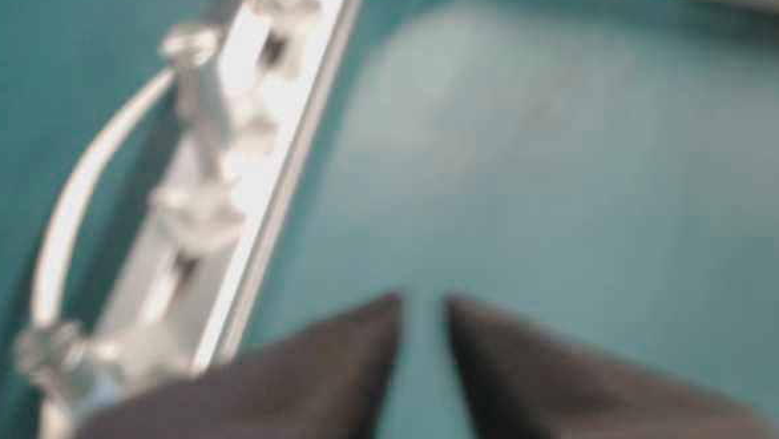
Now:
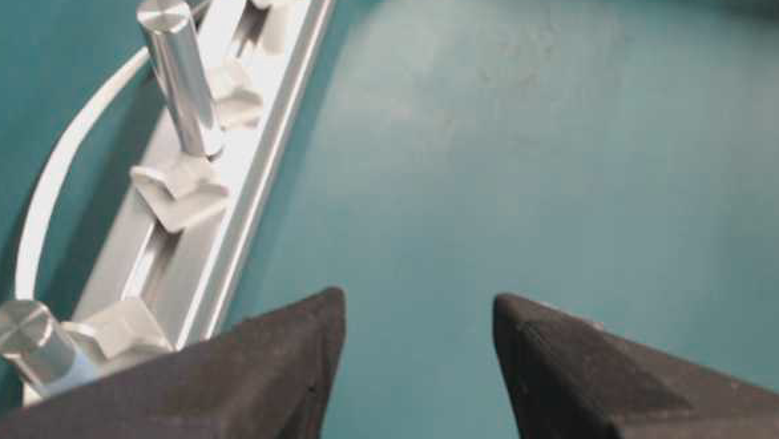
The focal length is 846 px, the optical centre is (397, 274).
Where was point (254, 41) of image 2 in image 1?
[274, 69]
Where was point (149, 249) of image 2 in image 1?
[168, 270]
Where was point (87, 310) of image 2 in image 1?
[107, 332]
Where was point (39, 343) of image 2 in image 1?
[65, 362]
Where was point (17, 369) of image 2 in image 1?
[45, 388]
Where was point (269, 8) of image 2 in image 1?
[286, 39]
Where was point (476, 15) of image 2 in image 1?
[490, 42]
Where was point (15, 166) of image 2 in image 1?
[38, 189]
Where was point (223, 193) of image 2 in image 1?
[242, 216]
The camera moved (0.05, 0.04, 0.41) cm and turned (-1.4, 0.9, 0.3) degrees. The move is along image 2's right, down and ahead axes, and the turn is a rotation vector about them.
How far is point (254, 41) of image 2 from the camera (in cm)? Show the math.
In image 1: (274, 69)
Lens distortion: small
Corrected for the turn = (274, 69) rotated by (1.4, -0.9, -0.3) degrees = (258, 47)
Shift in y = 47 - 41 = 6 px, too small to triangulate
Depth by eye ≈ 26.2 cm
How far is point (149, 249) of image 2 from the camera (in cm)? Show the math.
In image 1: (168, 270)
Lens distortion: small
Corrected for the turn = (168, 270) rotated by (1.4, -0.9, -0.3) degrees = (154, 250)
Shift in x = 154 - 149 = 5 px, too small to triangulate
Depth by eye ≈ 22.8 cm
